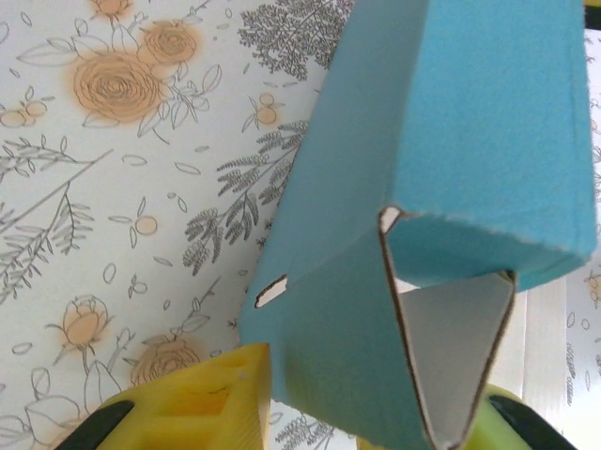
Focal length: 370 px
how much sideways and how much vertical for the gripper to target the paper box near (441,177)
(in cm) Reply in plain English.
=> Jog 1.8cm to the right and 5.5cm up.
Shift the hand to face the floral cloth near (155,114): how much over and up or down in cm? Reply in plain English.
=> Roughly 7.8cm to the left and 4.2cm up.
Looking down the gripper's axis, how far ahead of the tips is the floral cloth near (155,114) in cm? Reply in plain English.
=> It's 12.3cm.
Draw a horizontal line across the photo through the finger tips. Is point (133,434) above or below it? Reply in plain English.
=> In the photo, point (133,434) is below the finger tips.
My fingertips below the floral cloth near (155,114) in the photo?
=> Yes.
